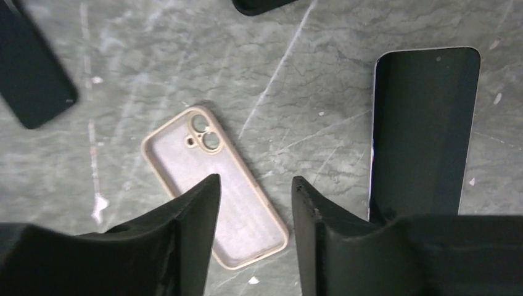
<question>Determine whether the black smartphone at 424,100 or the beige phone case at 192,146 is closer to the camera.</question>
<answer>The black smartphone.</answer>
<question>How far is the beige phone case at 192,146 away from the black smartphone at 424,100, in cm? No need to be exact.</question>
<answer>19 cm.</answer>
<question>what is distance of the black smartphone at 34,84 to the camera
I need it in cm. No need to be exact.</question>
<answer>24 cm.</answer>
